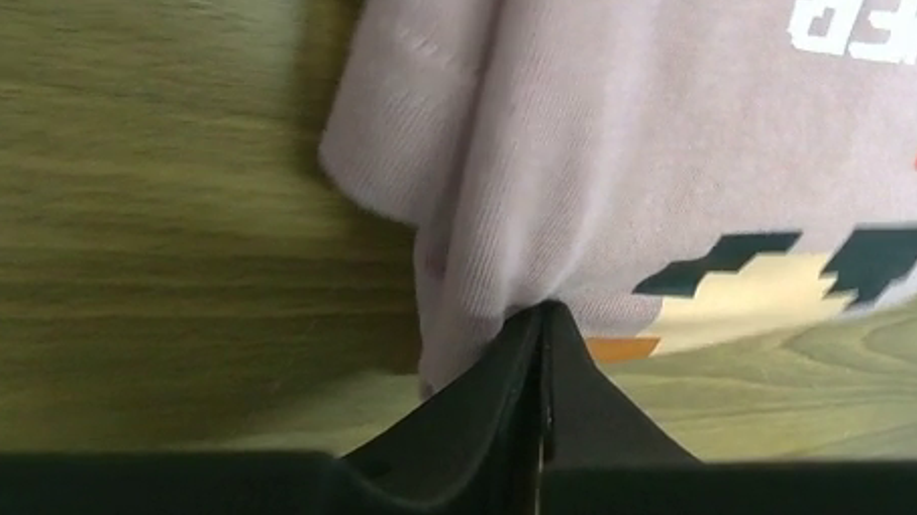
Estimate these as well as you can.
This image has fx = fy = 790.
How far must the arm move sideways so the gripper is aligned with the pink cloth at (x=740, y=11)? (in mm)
right by 33 millimetres
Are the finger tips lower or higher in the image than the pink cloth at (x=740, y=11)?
lower
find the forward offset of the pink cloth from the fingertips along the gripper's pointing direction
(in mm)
26 millimetres
